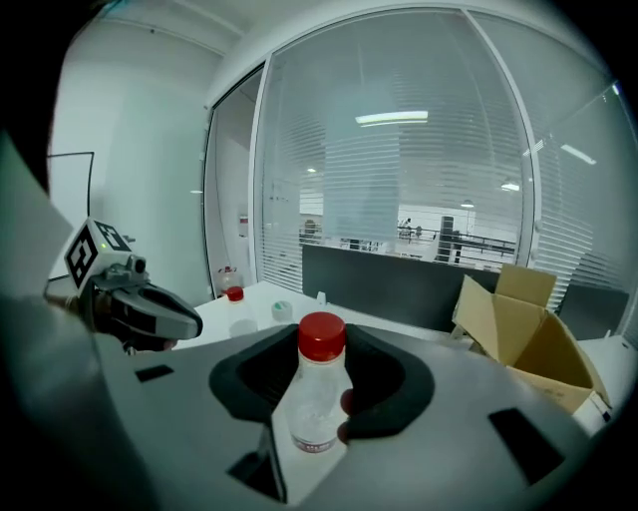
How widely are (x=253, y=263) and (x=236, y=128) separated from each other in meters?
2.050

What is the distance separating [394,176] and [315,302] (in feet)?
1.964

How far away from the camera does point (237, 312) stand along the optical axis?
0.853 feet

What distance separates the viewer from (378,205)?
533 mm

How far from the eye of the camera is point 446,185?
1.289 feet

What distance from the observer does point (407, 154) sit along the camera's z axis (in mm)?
436

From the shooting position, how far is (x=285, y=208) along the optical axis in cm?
74.4

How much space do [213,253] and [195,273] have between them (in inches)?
16.38

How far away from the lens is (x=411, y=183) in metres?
0.455

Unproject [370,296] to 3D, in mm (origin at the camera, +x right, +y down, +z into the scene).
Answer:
(185, 170, 528)

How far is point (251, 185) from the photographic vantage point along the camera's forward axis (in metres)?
0.786

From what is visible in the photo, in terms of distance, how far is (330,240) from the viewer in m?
0.659

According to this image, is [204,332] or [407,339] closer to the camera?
[407,339]

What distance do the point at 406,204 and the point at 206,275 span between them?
184.2cm

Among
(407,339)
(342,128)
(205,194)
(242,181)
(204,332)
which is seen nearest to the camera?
(407,339)

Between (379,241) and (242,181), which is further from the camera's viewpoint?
(242,181)

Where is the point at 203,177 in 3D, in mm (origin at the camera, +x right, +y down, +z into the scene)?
(-1188, -754, 1213)
